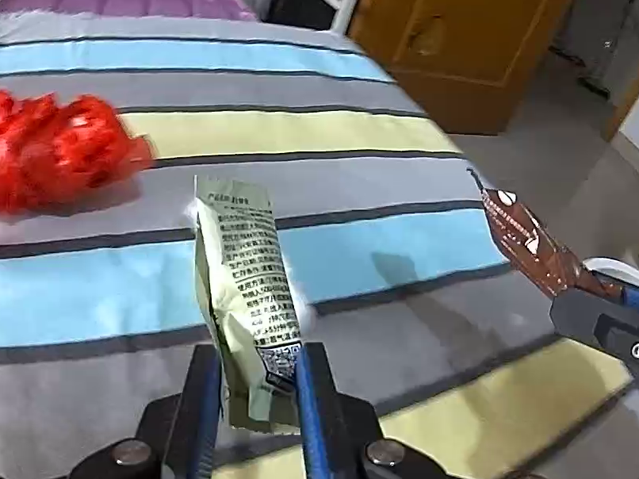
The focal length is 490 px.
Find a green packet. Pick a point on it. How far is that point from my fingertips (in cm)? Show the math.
Where the fingertips would meet: pixel (254, 358), depth: about 13.1 cm
Green packet: pixel (242, 282), depth: about 13.5 cm
Ahead = object depth - fingertip depth = 13.5 - 13.1 = 0.4 cm
Right of the fingertips: about -0.3 cm
Down from the fingertips: about -2.0 cm
Total distance = sqrt(ahead^2 + right^2 + down^2) = sqrt(0.4^2 + (-0.3)^2 + (-2.0)^2) = 2.1 cm
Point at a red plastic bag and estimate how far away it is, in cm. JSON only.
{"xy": [22, 154], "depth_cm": 17.5}
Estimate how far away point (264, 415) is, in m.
0.121
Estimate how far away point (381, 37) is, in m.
1.129
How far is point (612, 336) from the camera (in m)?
0.127
